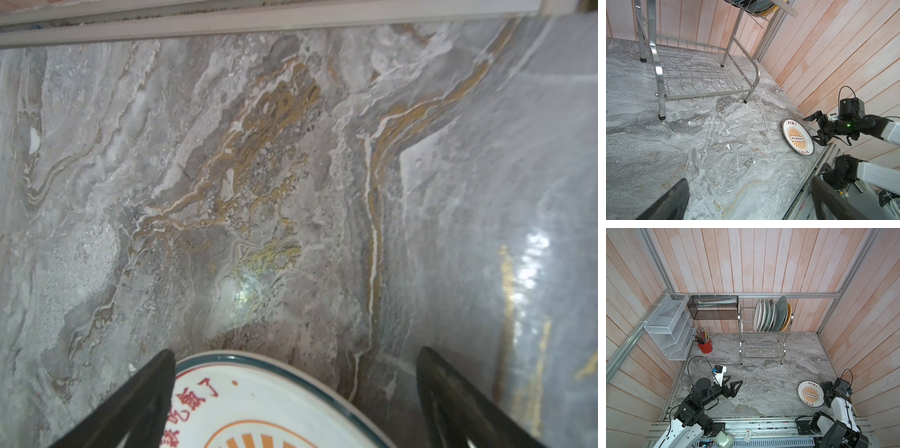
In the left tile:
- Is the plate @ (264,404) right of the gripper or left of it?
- left
